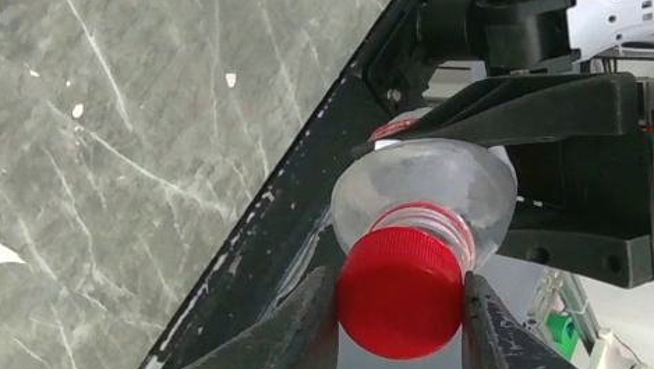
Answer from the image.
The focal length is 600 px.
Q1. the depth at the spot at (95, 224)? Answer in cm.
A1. Estimated at 38.9 cm.

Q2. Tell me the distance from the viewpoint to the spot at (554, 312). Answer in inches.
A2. I'd estimate 36.1 in.

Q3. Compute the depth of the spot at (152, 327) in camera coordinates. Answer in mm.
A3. Depth: 422 mm.

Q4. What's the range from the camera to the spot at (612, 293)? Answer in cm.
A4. I'd estimate 205.8 cm.

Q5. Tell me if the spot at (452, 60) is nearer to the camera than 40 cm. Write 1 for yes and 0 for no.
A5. 0

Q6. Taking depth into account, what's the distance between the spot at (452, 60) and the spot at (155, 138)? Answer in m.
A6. approx 0.296 m

